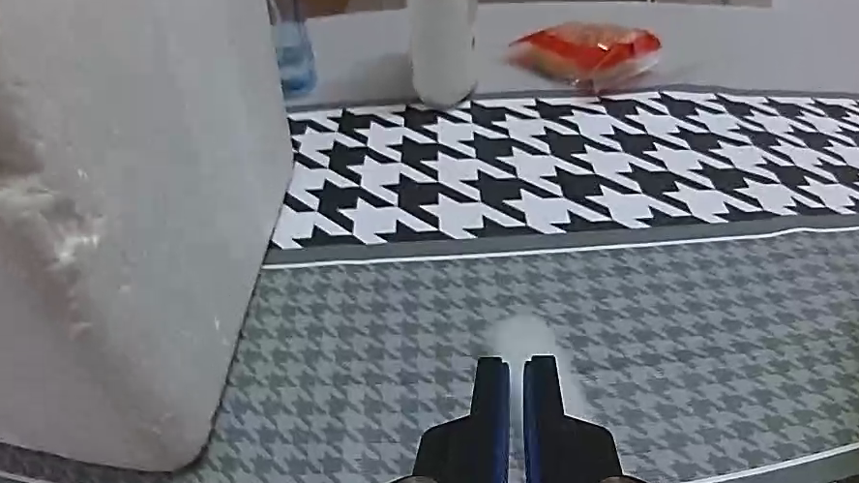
- what's the real distance the red snack packet at (592, 54) to the white styrofoam box at (16, 160)
Options: 17 centimeters | 29 centimeters
- 29 centimeters
- How much length does the red snack packet at (592, 54) have?
Options: 18 centimeters | 9 centimeters
- 9 centimeters
- Which has the lower depth value, the white styrofoam box at (16, 160) or the red snack packet at (592, 54)?
Options: the red snack packet | the white styrofoam box
- the white styrofoam box
